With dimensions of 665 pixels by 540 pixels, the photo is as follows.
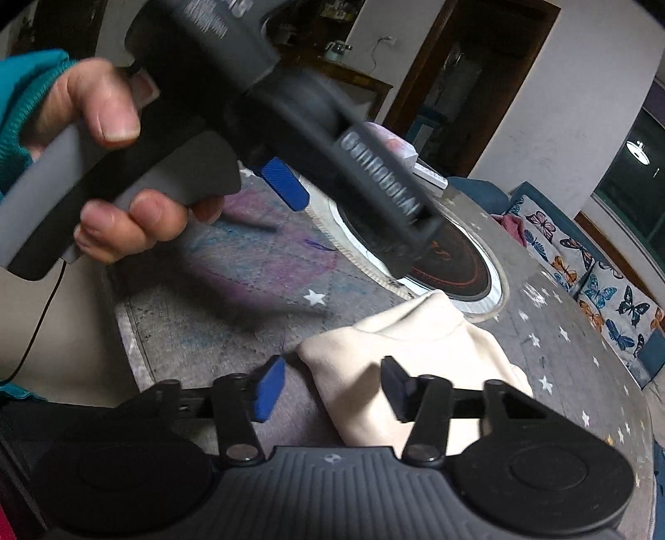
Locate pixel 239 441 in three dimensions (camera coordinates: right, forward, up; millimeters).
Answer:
(-20, 60, -34)

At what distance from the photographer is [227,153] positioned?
0.378 ft

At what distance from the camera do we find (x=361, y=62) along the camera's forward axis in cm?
212.6

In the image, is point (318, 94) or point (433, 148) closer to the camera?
point (318, 94)

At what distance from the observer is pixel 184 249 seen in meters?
0.211

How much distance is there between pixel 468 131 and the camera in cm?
309.2

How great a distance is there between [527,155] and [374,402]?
6.826 feet

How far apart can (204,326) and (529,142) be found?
2.126 meters

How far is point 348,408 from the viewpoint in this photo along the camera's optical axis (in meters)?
0.156

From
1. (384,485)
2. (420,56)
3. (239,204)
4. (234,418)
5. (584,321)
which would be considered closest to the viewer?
(384,485)

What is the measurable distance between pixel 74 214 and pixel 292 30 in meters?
4.379

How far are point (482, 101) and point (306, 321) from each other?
3938 mm

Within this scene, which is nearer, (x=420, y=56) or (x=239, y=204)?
(x=239, y=204)

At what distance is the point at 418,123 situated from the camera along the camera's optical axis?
270.6 centimetres

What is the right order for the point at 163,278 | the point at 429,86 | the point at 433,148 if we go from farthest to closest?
the point at 433,148
the point at 429,86
the point at 163,278

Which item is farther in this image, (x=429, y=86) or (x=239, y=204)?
(x=429, y=86)

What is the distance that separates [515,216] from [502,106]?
806 mm

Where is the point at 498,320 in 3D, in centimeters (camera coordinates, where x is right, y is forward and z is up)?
(18.9, 31.3, -3.6)

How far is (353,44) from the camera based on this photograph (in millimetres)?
2098

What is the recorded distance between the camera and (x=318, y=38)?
7.773 ft

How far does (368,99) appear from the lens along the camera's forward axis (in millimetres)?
2165

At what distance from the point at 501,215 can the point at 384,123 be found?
1325mm

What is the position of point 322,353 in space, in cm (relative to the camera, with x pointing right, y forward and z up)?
(-0.5, 17.3, -3.7)
